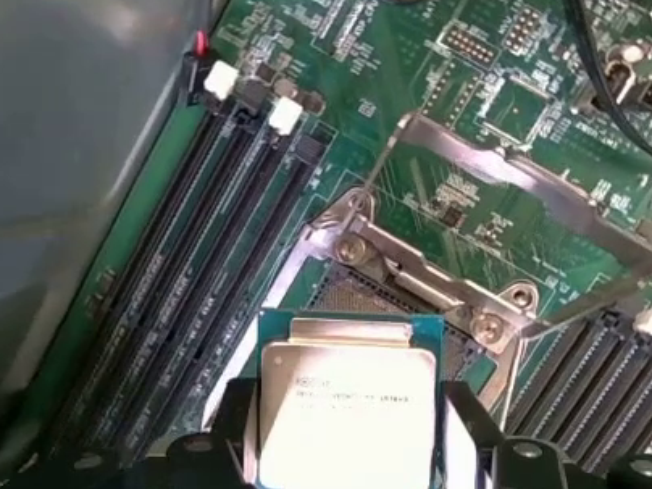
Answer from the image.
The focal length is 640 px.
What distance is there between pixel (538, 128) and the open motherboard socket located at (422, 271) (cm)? Around 5.4 cm.
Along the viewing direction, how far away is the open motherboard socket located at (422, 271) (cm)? About 18.6 cm.
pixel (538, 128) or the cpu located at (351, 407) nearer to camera It's the cpu located at (351, 407).
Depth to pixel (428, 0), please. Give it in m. Looks like 0.184 m.
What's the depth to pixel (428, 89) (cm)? The camera is 18.8 cm from pixel (428, 89).
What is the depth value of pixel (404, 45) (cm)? Looks like 18.7 cm.
